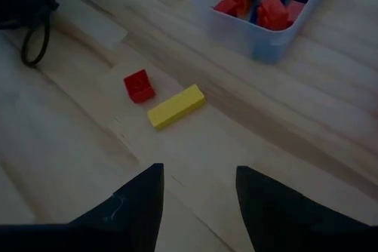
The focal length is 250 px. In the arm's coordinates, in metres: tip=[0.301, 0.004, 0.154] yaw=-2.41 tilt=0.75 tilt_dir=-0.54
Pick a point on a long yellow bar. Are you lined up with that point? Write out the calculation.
Long yellow bar: at (177, 107)
Spot straight below the gripper: (231, 201)
Gap right in the image ~ -0.058 m
Gap up in the image ~ 0.111 m
Image right, in the arm's axes = (cos(yaw), sin(yaw)) = (cos(-2.41), sin(-2.41)) = (-0.744, -0.668)
Image up, in the arm's axes = (-sin(yaw), cos(yaw)) = (0.668, -0.744)
Move = gap right * image right + gap up * image up = -0.058 * (-0.744, -0.668) + 0.111 * (0.668, -0.744) = (0.117, -0.044) m
Target = tip + move = (0.301, 0.004) + (0.117, -0.044) = (0.418, -0.040) m
Distance to move = sqrt(0.117**2 + (-0.044)**2) = 0.125 m
Lined up (within 0.02 m)? 0.125 >= 0.02, so no
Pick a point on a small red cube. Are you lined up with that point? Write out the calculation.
Small red cube: at (139, 86)
Spot straight below the gripper: (231, 201)
Gap right in the image ~ -0.105 m
Gap up in the image ~ 0.142 m
Image right, in the arm's axes = (cos(yaw), sin(yaw)) = (cos(-2.41), sin(-2.41)) = (-0.744, -0.668)
Image up, in the arm's axes = (-sin(yaw), cos(yaw)) = (0.668, -0.744)
Move = gap right * image right + gap up * image up = -0.105 * (-0.744, -0.668) + 0.142 * (0.668, -0.744) = (0.173, -0.036) m
Target = tip + move = (0.301, 0.004) + (0.173, -0.036) = (0.474, -0.032) m
Distance to move = sqrt(0.173**2 + (-0.036)**2) = 0.177 m
Lined up (within 0.02 m)? 0.177 >= 0.02, so no
